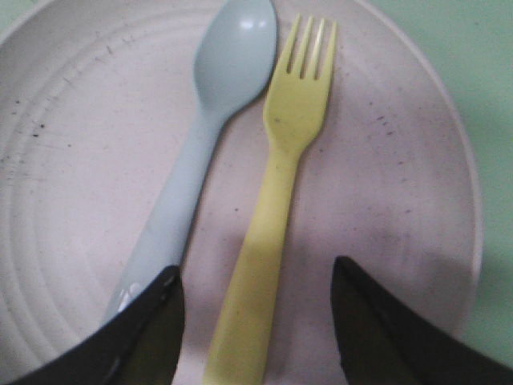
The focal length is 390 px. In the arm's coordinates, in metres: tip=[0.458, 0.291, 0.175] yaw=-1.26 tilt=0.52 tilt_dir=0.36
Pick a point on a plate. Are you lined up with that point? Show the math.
Plate: pixel (81, 160)
Where the gripper would land: (266, 281)
Offset right in the picture: about -0.077 m
Offset up in the picture: about 0.051 m
Picture right, in the arm's axes = (cos(yaw), sin(yaw)) = (cos(-1.26), sin(-1.26)) = (0.306, -0.952)
Picture up, in the arm's axes = (-sin(yaw), cos(yaw)) = (0.952, 0.306)
Move = offset right * picture right + offset up * picture up = -0.077 * (0.306, -0.952) + 0.051 * (0.952, 0.306) = (0.025, 0.089) m
New position = tip + move = (0.458, 0.291) + (0.025, 0.089) = (0.483, 0.380) m
Length of the move = sqrt(0.025^2 + 0.089^2) = 0.092 m
Lined up (within 0.02 m)? 0.092 >= 0.02, so no
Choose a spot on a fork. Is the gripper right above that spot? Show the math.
Fork: pixel (296, 129)
Where the gripper would land: (266, 281)
Offset right in the picture: about 0.014 m
Offset up in the picture: about 0.061 m
Picture right, in the arm's axes = (cos(yaw), sin(yaw)) = (cos(-1.26), sin(-1.26)) = (0.306, -0.952)
Picture up, in the arm's axes = (-sin(yaw), cos(yaw)) = (0.952, 0.306)
Move = offset right * picture right + offset up * picture up = 0.014 * (0.306, -0.952) + 0.061 * (0.952, 0.306) = (0.062, 0.005) m
New position = tip + move = (0.458, 0.291) + (0.062, 0.005) = (0.520, 0.296) m
Length of the move = sqrt(0.062^2 + 0.005^2) = 0.062 m
Lined up (within 0.02 m)? 0.062 >= 0.02, so no
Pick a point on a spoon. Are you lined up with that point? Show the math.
Spoon: pixel (233, 56)
Where the gripper would land: (266, 281)
Offset right in the picture: about -0.011 m
Offset up in the picture: about 0.092 m
Picture right, in the arm's axes = (cos(yaw), sin(yaw)) = (cos(-1.26), sin(-1.26)) = (0.306, -0.952)
Picture up, in the arm's axes = (-sin(yaw), cos(yaw)) = (0.952, 0.306)
Move = offset right * picture right + offset up * picture up = -0.011 * (0.306, -0.952) + 0.092 * (0.952, 0.306) = (0.084, 0.039) m
New position = tip + move = (0.458, 0.291) + (0.084, 0.039) = (0.542, 0.330) m
Length of the move = sqrt(0.084^2 + 0.039^2) = 0.093 m
Lined up (within 0.02 m)? 0.093 >= 0.02, so no
